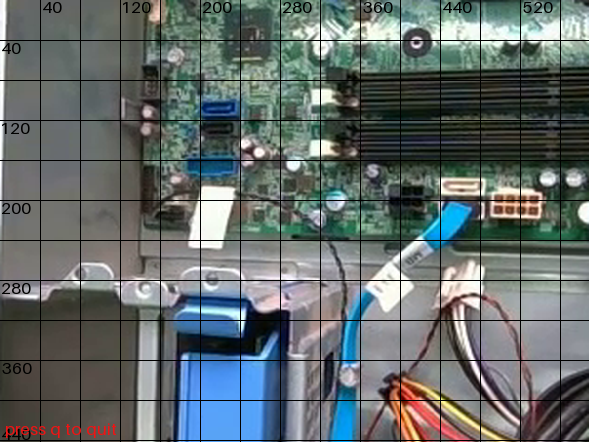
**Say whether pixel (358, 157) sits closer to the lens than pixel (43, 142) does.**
Nope

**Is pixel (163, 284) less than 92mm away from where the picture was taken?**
Nope

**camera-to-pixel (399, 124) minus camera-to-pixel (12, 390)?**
82mm

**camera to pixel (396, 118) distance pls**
319mm

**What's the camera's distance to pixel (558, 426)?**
267mm

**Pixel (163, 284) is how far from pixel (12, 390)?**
85mm

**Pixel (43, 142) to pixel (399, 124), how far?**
144mm

